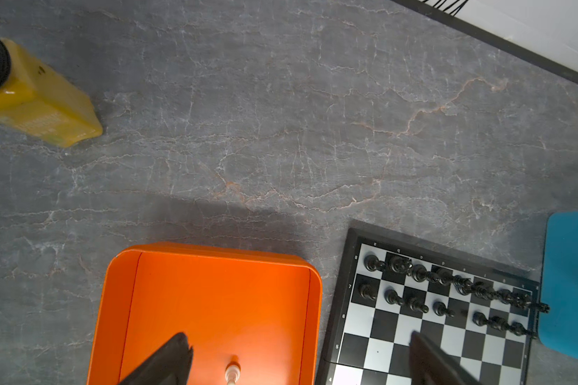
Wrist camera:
**Question:** If we want the gripper closer to the orange tray @ [243, 299], do we nudge it right or left?
**Answer:** left

**Question:** Would advancing the gripper 6.3 cm along its pointing direction leave the fingertips short of the point level with the orange tray @ [243, 299]?
**Answer:** yes

